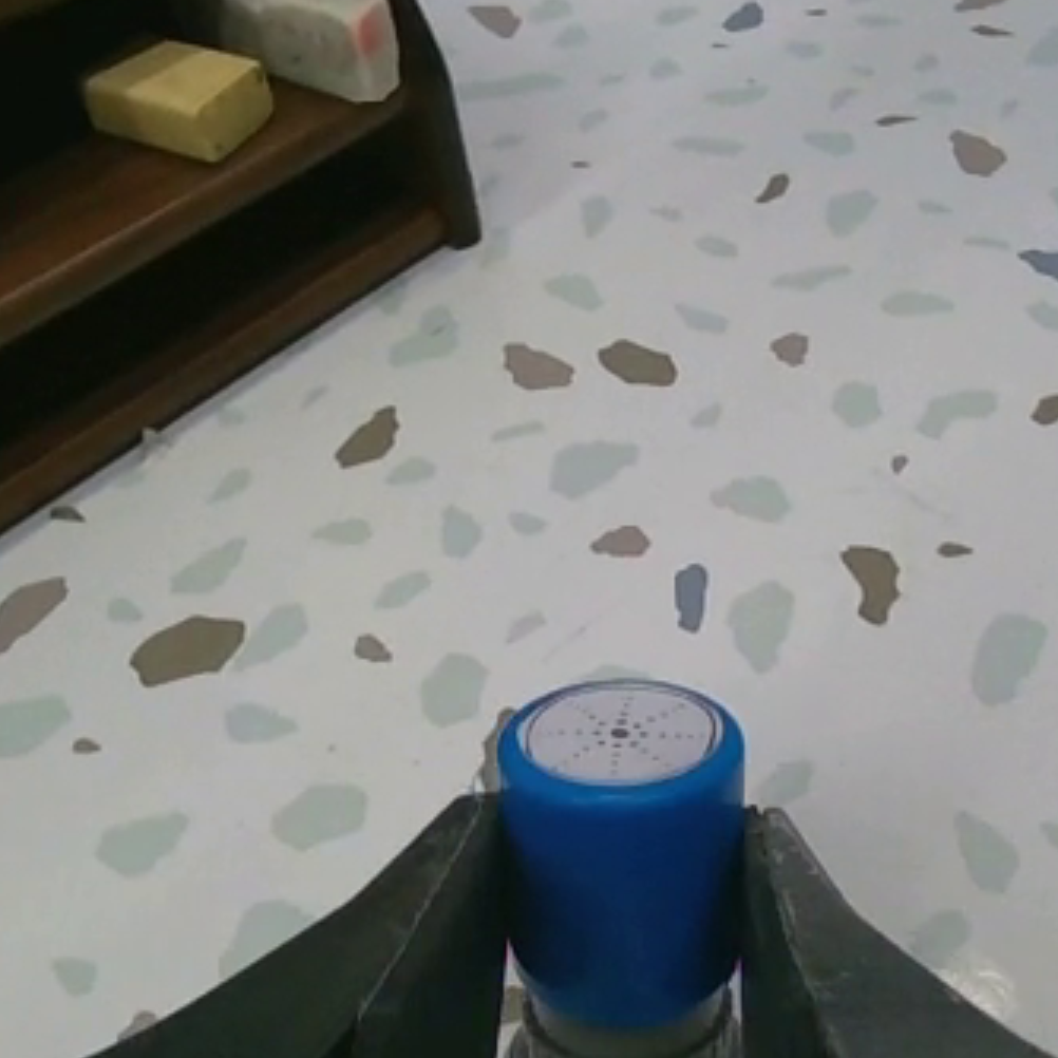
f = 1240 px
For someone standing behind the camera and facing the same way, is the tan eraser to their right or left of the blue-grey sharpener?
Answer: left
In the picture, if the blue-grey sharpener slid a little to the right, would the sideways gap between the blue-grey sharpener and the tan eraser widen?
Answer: yes
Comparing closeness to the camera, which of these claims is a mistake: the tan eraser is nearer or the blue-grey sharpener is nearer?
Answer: the tan eraser is nearer
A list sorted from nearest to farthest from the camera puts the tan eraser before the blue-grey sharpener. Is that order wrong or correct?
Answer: wrong
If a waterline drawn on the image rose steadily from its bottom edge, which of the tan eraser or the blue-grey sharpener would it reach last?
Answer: the tan eraser
